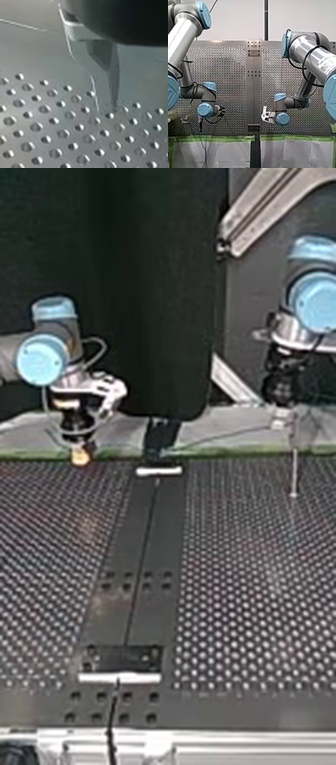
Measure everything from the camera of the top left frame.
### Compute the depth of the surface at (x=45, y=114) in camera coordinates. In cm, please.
35.8 cm

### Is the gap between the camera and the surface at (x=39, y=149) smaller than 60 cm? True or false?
true

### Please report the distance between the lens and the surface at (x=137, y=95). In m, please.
0.388 m

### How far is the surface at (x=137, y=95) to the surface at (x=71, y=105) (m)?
0.060 m

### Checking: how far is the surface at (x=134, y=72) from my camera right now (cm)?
41.1 cm

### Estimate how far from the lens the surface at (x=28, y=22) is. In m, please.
0.447 m

